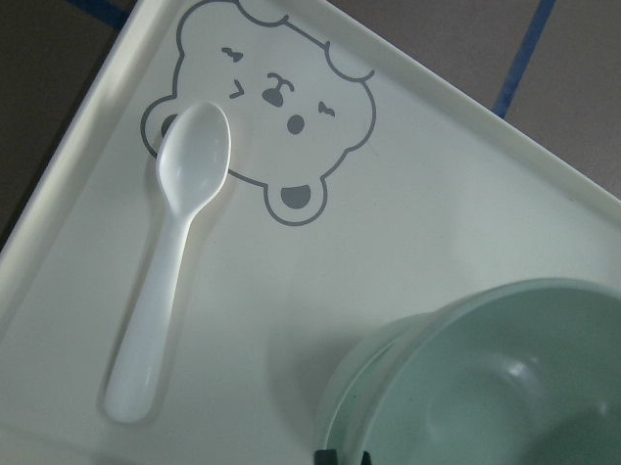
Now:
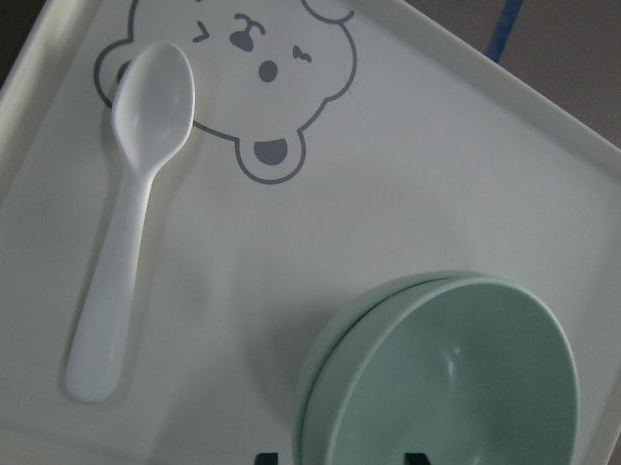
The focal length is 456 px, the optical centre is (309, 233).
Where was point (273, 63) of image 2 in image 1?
[301, 117]
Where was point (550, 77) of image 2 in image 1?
[553, 130]
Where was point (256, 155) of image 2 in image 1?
[282, 199]
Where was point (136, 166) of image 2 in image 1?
[176, 211]
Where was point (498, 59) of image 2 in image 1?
[504, 114]
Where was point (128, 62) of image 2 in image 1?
[173, 116]
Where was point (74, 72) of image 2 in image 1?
[124, 125]
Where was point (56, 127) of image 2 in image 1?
[106, 174]
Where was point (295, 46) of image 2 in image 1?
[321, 102]
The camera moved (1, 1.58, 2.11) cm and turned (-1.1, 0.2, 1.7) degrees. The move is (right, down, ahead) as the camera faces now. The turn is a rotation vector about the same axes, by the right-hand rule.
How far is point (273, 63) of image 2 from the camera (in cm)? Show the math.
Same point in image 1: (301, 117)
Lens distortion: small
Without the rotation = (301, 117) rotated by (1.1, -0.2, -1.7) degrees = (296, 108)
Parallax in y = 108 - 63 = 45 px
Pixels from centre = 108 - 233 = -125 px
Depth = (focal length * move down - pixels from centre * move ahead) / parallax = (456 * 1.58 - (-125) * 2.11) / 45 = (720.48 - (-263.75)) / 45 = 984.23 / 45 = 21.9 cm
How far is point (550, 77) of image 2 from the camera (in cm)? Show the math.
Same point in image 1: (553, 130)
Lens distortion: small
Without the rotation = (553, 130) rotated by (1.1, -0.2, -1.7) degrees = (549, 114)
Parallax in y = 114 - 77 = 37 px
Pixels from centre = 114 - 233 = -119 px
Depth = (focal length * move down - pixels from centre * move ahead) / parallax = (456 * 1.58 - (-119) * 2.11) / 37 = (720.48 - (-251.09)) / 37 = 971.57 / 37 = 26.3 cm
